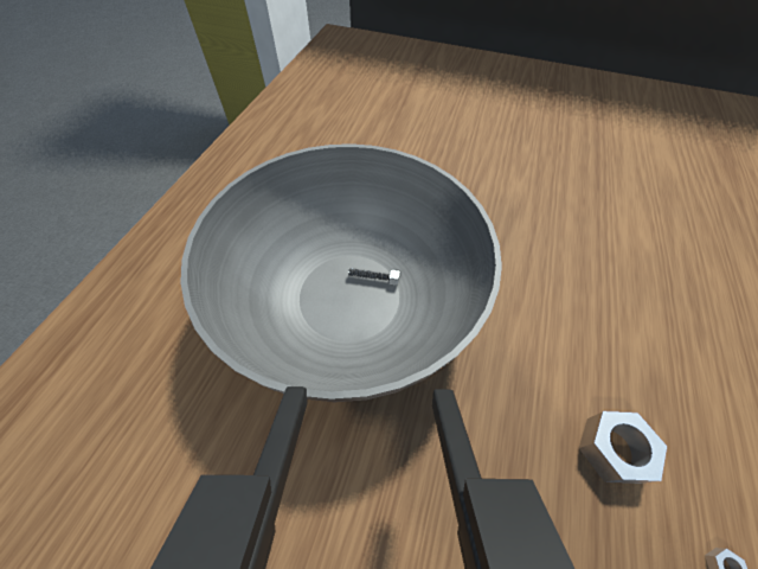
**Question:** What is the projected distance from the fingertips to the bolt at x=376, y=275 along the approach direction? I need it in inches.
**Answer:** approx. 4.5 in

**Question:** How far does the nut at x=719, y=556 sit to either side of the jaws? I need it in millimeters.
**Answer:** right by 163 mm

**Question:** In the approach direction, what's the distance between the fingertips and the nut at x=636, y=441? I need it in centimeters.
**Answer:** approx. 3.2 cm

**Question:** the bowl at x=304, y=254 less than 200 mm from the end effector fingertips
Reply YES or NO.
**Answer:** YES

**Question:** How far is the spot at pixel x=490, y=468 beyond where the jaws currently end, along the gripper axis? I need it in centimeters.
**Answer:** approx. 2.6 cm

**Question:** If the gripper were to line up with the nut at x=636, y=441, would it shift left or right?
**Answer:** right

